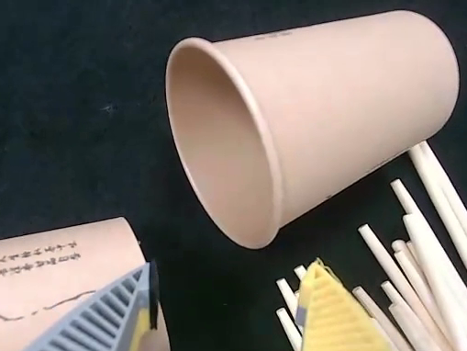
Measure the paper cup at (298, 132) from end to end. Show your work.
True size ~ 10.0 cm
Edge pixels: (177, 149), (450, 113)
Size in the image = sqrt((450 - 177)**2 + (149 - 113)**2) = 275 px
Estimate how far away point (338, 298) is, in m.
0.12
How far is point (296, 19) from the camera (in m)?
0.20
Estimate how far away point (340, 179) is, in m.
0.13
